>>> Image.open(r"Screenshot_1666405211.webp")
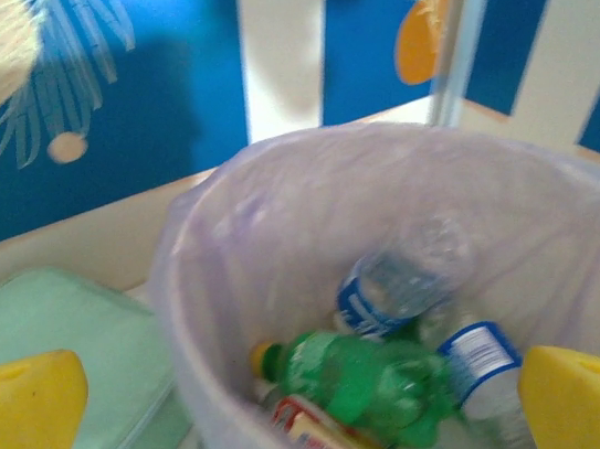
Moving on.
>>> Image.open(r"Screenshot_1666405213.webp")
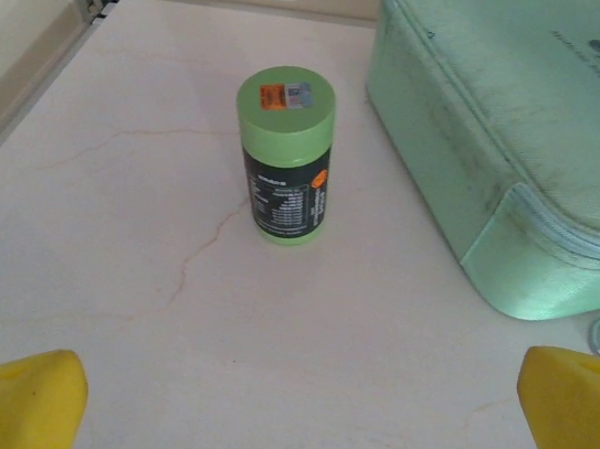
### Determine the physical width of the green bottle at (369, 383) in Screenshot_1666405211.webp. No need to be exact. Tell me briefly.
I'd say 2 inches.

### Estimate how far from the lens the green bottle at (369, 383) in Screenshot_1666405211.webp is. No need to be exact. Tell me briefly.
It's roughly 10 inches from the lens.

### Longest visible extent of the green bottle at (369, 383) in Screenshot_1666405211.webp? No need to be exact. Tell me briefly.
About 4 inches, I think.

